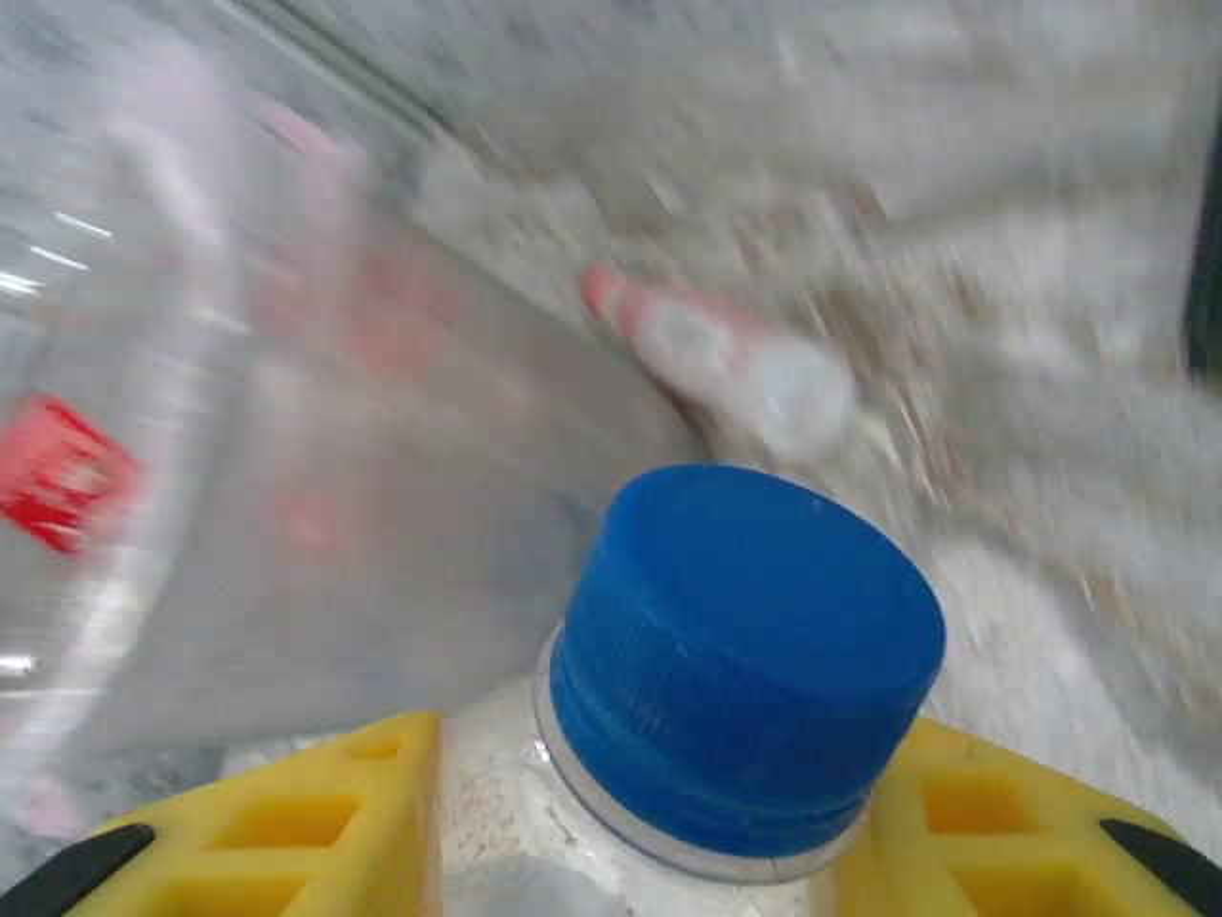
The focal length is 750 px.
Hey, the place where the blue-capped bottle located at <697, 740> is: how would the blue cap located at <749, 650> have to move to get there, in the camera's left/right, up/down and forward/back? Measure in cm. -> left: 0.4 cm, then down: 0.7 cm, then forward: 0.0 cm
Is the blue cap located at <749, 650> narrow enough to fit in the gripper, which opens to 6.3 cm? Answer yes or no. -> yes
